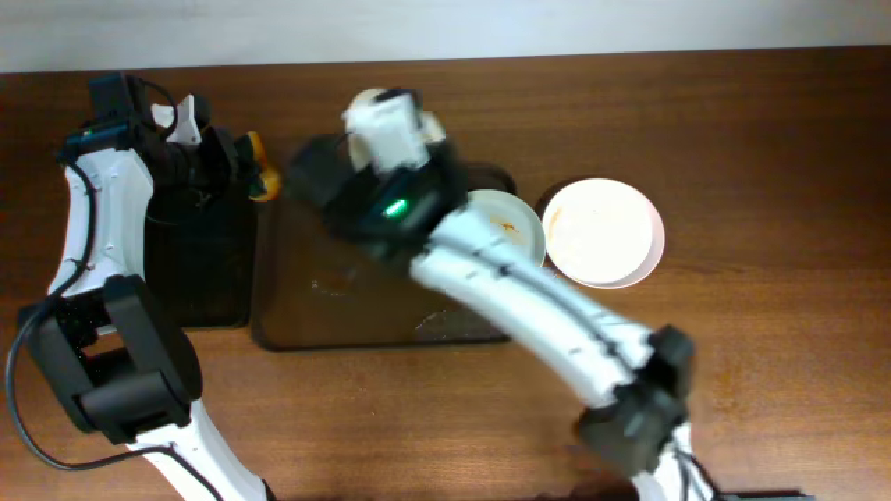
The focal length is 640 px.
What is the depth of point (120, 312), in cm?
48.1
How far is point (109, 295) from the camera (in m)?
0.480
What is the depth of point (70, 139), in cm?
62.3
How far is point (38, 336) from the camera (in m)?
0.474
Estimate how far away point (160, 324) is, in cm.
50.4
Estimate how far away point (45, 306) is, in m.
0.481
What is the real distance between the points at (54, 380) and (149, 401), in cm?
7.0
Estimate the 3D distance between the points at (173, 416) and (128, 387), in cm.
4.5
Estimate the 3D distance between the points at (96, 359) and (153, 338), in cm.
6.8
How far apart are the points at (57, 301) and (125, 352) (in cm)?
6.7
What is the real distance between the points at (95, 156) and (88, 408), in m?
0.240
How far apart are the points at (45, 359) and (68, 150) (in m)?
0.229
